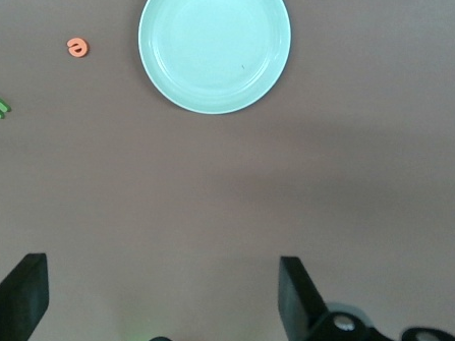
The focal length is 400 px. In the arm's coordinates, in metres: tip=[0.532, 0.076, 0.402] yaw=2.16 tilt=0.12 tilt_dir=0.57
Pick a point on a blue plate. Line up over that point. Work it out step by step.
Blue plate: at (214, 31)
Going straight down, the gripper lands at: (182, 99)
Gap right in the image ≈ 0.044 m
Gap up in the image ≈ 0.091 m
Image right, in the arm's axes = (cos(yaw), sin(yaw)) = (cos(2.16), sin(2.16)) = (-0.556, 0.831)
Image up, in the arm's axes = (-sin(yaw), cos(yaw)) = (-0.831, -0.556)
Move = gap right × image right + gap up × image up = 0.044 × (-0.556, 0.831) + 0.091 × (-0.831, -0.556) = (-0.100, -0.014) m
New position = tip + move = (0.532, 0.076) + (-0.100, -0.014) = (0.432, 0.062) m
Length of the move = √((-0.100)² + (-0.014)²) = 0.101 m
Lined up before the move (within 0.02 m)? 0.101 ≥ 0.02, so no
